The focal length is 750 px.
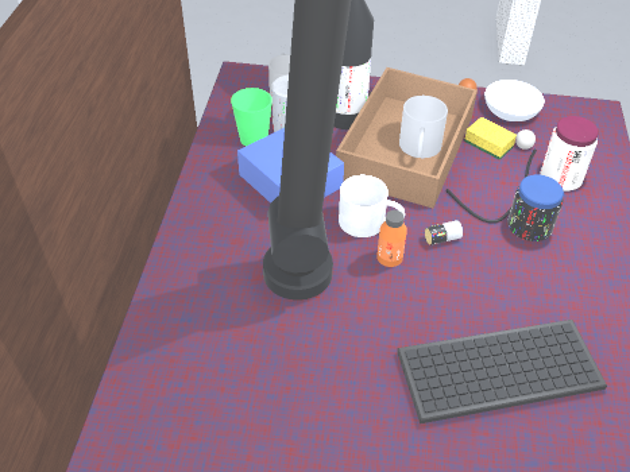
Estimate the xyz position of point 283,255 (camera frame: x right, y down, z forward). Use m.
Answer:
(-0.048, 0.030, 1.173)

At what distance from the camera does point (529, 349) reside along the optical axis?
1165mm

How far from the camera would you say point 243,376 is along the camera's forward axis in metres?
1.144

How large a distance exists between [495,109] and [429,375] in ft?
2.218

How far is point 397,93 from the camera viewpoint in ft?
5.305

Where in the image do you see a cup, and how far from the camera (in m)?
(251, 122), 1.455 m

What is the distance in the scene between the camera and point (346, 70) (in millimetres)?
1453

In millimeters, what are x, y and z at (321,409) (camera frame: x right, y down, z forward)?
(11, 257, 1107)

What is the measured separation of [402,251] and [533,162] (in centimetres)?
40.4

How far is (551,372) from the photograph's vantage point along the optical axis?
44.57 inches

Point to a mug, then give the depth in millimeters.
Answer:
[418, 132], 1452 millimeters

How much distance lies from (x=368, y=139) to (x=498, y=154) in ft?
0.872

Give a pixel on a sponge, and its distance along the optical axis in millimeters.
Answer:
(490,138), 1495 millimeters

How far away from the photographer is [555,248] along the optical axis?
1334 mm

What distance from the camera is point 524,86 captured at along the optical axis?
1623 millimetres

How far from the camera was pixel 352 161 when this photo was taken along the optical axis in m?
1.399

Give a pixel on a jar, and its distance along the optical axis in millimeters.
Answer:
[569,151], 1365 millimeters
